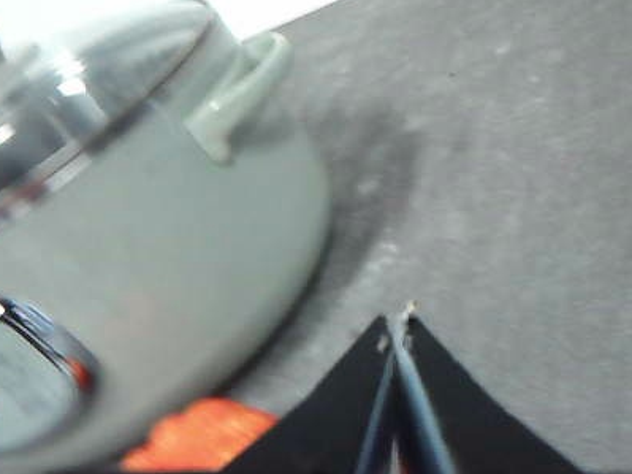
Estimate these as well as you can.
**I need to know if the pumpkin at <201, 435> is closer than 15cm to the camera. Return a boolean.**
false

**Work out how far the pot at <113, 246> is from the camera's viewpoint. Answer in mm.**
The camera is 300mm from the pot at <113, 246>.

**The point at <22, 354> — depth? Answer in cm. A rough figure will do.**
30cm, roughly.

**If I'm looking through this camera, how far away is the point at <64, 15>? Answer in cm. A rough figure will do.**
87cm.

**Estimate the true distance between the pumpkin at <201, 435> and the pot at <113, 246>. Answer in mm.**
About 85mm, straight-line.

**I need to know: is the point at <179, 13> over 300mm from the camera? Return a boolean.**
true

